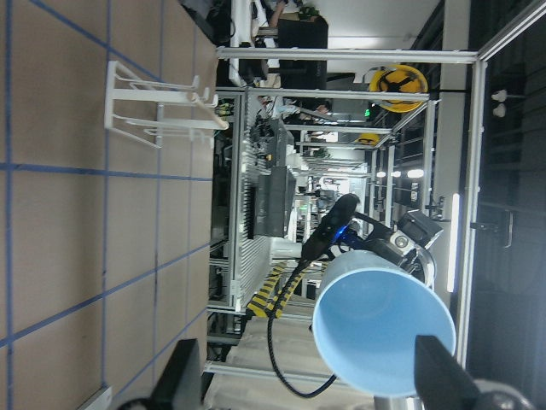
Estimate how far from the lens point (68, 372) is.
69 centimetres
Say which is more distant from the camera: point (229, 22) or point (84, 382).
Point (229, 22)
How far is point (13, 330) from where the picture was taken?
55 centimetres
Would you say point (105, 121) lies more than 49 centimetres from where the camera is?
Yep
